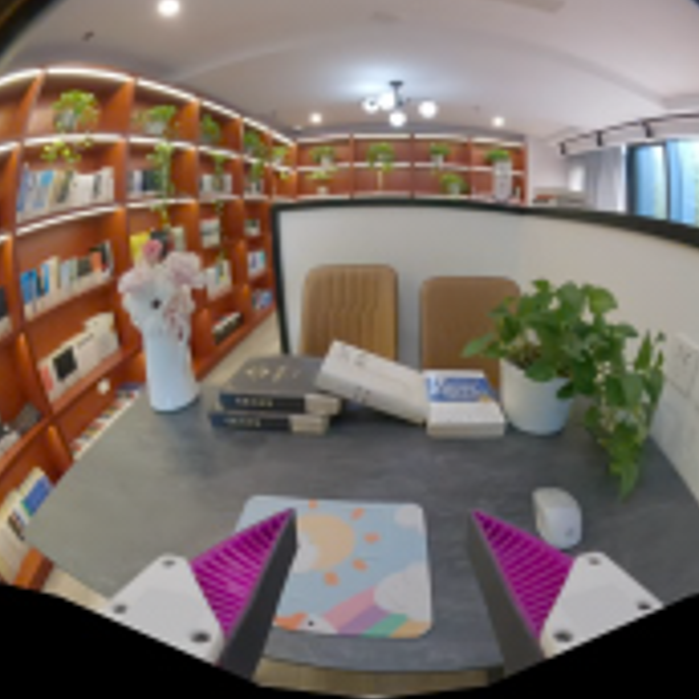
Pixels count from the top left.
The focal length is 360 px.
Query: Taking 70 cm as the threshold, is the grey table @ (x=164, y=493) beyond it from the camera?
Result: no
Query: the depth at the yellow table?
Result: I can't find the yellow table in this picture.
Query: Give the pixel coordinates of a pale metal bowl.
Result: This photo doesn't show any pale metal bowl.
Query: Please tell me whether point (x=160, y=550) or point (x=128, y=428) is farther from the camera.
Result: point (x=128, y=428)
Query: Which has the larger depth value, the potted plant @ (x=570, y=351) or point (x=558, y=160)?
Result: point (x=558, y=160)
